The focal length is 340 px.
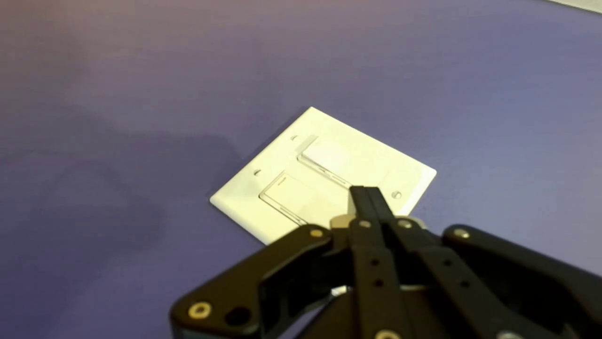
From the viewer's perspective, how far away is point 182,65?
0.364 m

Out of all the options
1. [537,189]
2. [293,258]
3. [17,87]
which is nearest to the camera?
[293,258]

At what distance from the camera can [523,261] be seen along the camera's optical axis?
0.104 metres

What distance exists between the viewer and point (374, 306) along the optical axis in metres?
0.078

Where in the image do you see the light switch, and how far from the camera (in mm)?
[317, 173], 272 mm

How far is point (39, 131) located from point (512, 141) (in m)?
0.415

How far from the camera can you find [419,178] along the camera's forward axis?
0.870ft

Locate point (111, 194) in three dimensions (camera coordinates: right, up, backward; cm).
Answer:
(-15.1, -1.8, -27.2)

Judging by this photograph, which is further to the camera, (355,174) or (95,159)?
(95,159)

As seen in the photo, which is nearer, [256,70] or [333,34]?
[256,70]

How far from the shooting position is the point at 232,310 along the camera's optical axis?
8.6cm

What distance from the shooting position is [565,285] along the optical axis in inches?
3.72

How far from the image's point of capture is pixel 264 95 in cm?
33.1

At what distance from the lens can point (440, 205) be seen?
255mm

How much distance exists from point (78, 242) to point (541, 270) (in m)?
0.275

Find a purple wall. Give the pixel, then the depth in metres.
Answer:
(141,84), 0.348 metres

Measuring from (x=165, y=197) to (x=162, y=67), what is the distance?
0.166 meters

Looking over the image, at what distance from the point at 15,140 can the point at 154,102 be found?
0.403 ft

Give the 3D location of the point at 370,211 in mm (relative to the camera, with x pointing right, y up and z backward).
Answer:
(27, -16, -140)
